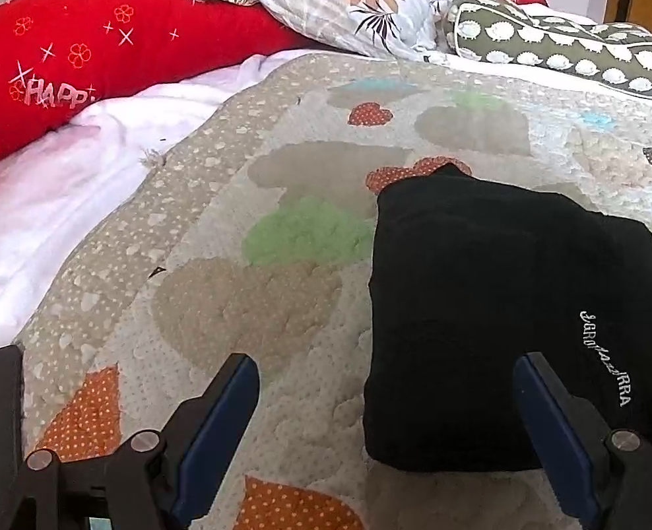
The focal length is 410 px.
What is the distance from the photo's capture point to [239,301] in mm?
263

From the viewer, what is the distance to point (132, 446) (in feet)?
0.24

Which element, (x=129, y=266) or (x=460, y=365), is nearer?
(x=460, y=365)

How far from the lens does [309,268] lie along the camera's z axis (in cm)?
27.8

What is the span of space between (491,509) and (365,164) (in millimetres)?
301

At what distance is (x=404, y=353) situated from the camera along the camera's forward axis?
0.560ft

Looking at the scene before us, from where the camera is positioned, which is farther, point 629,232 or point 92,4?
point 92,4

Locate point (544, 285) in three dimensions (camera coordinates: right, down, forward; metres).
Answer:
(0.115, 0.012, 0.193)

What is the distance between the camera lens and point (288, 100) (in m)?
0.46

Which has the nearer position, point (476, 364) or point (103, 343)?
point (476, 364)

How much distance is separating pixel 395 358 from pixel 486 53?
0.57 meters

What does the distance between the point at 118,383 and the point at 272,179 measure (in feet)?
0.72

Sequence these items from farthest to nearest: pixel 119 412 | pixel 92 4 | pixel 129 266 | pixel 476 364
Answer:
pixel 92 4 → pixel 129 266 → pixel 119 412 → pixel 476 364

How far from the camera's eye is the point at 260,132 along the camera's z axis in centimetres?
42.3

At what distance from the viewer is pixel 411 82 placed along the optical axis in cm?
49.4

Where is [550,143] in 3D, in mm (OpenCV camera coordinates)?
(235, -130, 372)

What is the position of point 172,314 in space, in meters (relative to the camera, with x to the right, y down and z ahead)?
(-0.104, 0.033, 0.260)

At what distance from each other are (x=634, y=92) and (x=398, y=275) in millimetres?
612

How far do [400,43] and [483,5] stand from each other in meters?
0.15

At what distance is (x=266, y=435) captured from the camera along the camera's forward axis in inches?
7.74

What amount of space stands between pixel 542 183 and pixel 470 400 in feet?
0.85

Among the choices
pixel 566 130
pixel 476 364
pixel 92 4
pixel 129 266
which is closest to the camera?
pixel 476 364

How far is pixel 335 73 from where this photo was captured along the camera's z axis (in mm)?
529
